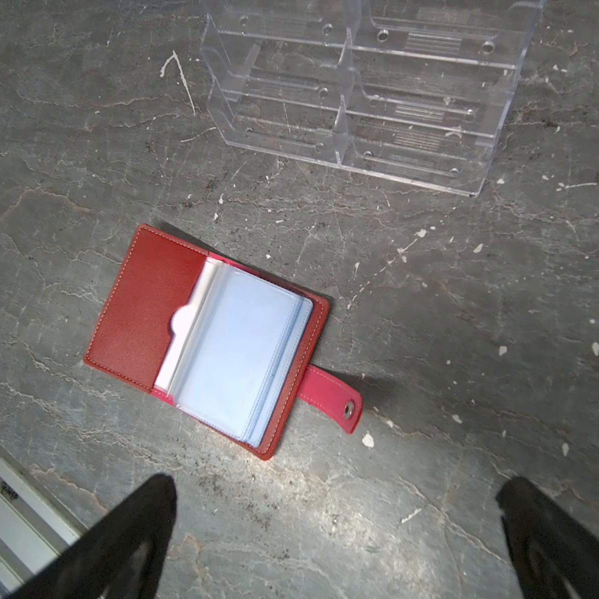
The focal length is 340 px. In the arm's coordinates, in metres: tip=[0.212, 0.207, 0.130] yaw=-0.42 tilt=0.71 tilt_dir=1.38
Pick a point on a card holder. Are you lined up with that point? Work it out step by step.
Card holder: pixel (149, 335)
Where the gripper would land if lowered vertically: (374, 428)
Offset right in the image: about -0.160 m
Offset up in the image: about 0.059 m
Image right, in the arm's axes = (cos(yaw), sin(yaw)) = (cos(-0.42), sin(-0.42)) = (0.913, -0.408)
Image up, in the arm's axes = (-sin(yaw), cos(yaw)) = (0.408, 0.913)
Move = offset right * image right + offset up * image up = -0.160 * (0.913, -0.408) + 0.059 * (0.408, 0.913) = (-0.122, 0.119) m
New position = tip + move = (0.212, 0.207) + (-0.122, 0.119) = (0.090, 0.326) m
Length of the move = sqrt((-0.122)^2 + 0.119^2) = 0.170 m
Lined up (within 0.02 m)? 0.170 >= 0.02, so no
